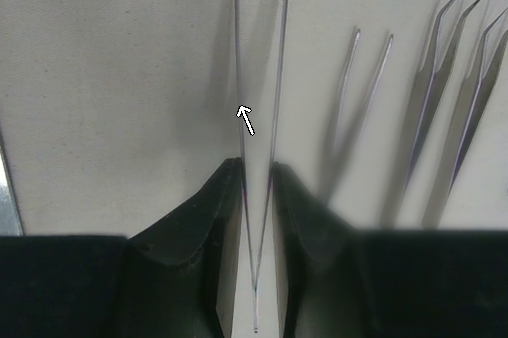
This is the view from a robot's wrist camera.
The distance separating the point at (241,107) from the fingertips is 2.5 cm.
